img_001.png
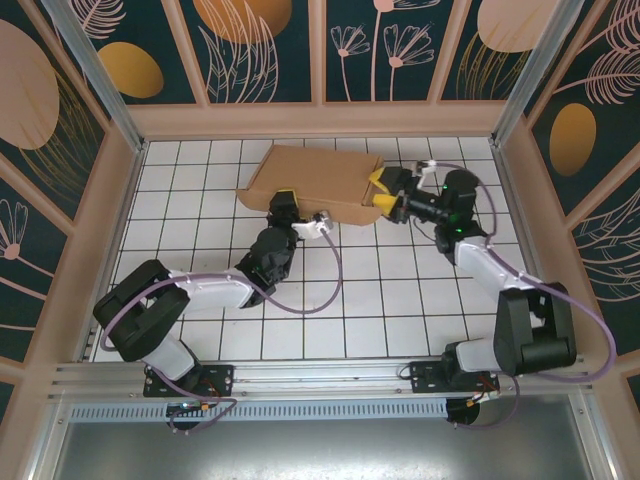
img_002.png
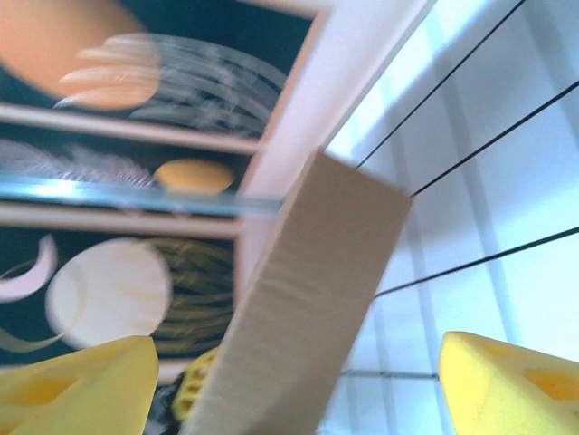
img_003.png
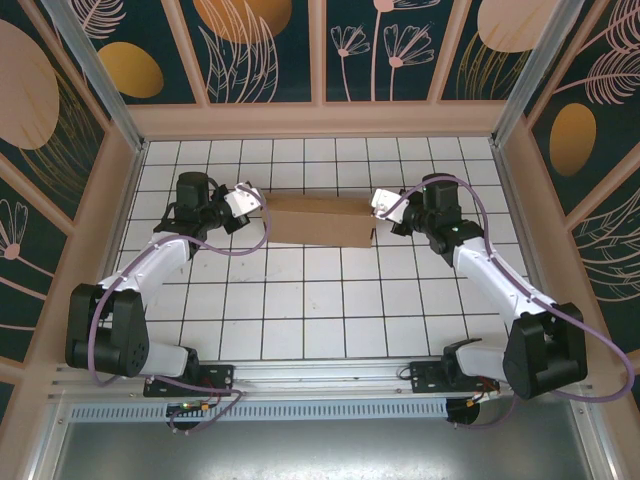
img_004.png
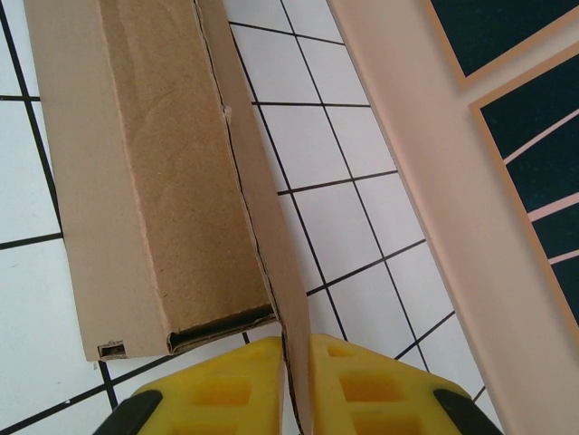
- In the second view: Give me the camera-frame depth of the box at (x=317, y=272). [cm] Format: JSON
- {"value_cm": 15.0}
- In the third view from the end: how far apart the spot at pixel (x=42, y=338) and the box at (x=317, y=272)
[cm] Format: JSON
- {"value_cm": 83.6}
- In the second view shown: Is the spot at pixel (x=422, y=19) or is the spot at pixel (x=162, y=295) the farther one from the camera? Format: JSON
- {"value": "spot at pixel (x=162, y=295)"}
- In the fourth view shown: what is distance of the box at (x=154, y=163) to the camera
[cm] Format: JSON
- {"value_cm": 15.0}
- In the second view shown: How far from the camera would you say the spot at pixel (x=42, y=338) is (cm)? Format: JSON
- {"value_cm": 75.1}
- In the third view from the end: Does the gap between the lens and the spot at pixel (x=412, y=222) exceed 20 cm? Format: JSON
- {"value": true}
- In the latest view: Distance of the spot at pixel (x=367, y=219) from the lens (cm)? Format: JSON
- {"value_cm": 42.0}
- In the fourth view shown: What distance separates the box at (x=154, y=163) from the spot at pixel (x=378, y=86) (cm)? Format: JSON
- {"value_cm": 45.2}
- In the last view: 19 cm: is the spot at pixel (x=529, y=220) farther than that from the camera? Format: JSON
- {"value": true}
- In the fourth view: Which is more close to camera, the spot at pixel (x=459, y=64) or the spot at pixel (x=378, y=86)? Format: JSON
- {"value": "spot at pixel (x=459, y=64)"}
